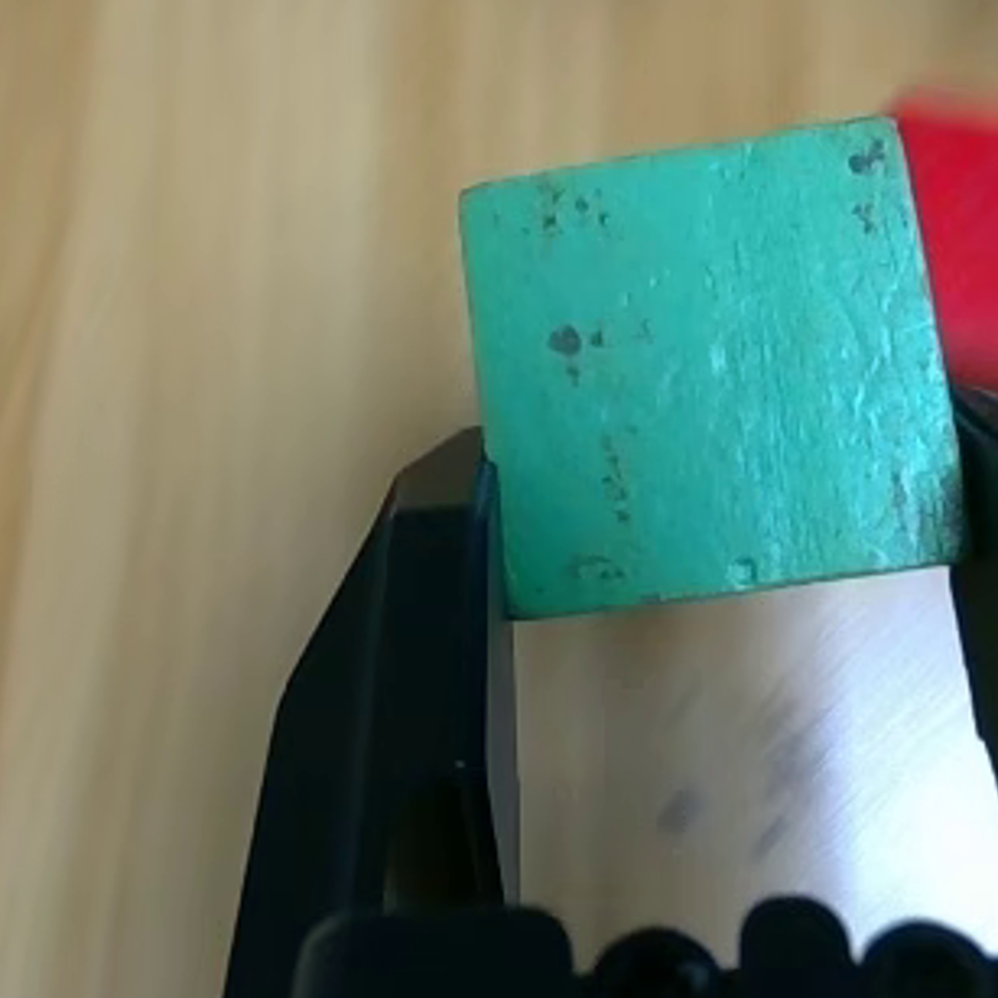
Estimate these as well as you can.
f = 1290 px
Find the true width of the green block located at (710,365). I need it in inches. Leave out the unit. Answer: 1.6
